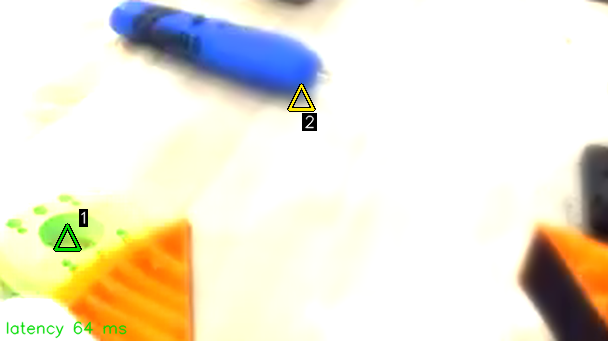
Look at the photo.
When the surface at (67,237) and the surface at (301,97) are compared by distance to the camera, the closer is the surface at (67,237).
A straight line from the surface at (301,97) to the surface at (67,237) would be 27.1 cm long.
